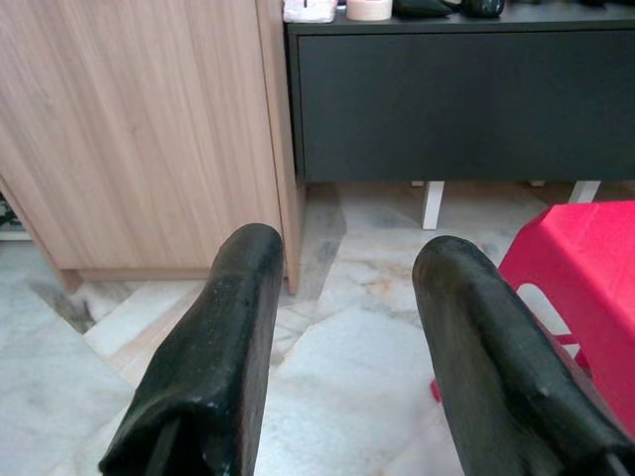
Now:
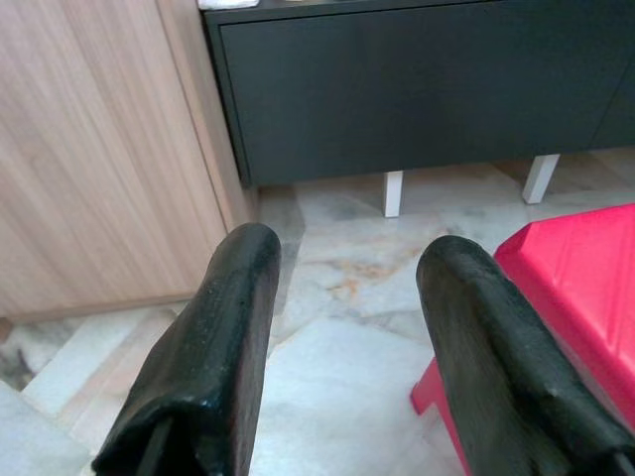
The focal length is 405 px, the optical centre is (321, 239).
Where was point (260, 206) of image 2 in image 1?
[306, 206]
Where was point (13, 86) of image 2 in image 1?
[134, 66]
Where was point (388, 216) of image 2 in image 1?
[425, 228]
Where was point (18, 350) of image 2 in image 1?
[84, 301]
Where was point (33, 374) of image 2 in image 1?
[94, 322]
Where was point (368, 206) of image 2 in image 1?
[407, 219]
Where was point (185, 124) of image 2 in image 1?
[261, 110]
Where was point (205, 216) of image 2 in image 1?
[264, 195]
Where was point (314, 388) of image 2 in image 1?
[340, 366]
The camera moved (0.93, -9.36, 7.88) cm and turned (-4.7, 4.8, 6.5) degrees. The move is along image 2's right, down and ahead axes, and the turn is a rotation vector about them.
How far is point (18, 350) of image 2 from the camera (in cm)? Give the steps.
In image 1: (84, 301)
Lens distortion: small
Without the rotation = (84, 301) rotated by (4.7, -4.8, -6.5) degrees = (47, 299)
Parallax in y = 299 - 350 = -51 px
Pixels from centre = 299 - 239 = 60 px
Depth = (focal length * move down - pixels from centre * move ahead) / parallax = (405 * (-9.36) - 60 * 7.88) / (-51) = (-3790.8 - 472.8) / (-51) = -4263.6 / (-51) = 83.6 cm
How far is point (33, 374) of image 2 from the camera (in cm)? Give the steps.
In image 1: (94, 322)
Lens distortion: small
Without the rotation = (94, 322) rotated by (4.7, -4.8, -6.5) degrees = (61, 319)
Parallax in y = 319 - 374 = -55 px
Pixels from centre = 319 - 239 = 80 px
Depth = (focal length * move down - pixels from centre * move ahead) / parallax = (405 * (-9.36) - 80 * 7.88) / (-55) = (-3790.8 - 630.4) / (-55) = -4421.2 / (-55) = 80.4 cm
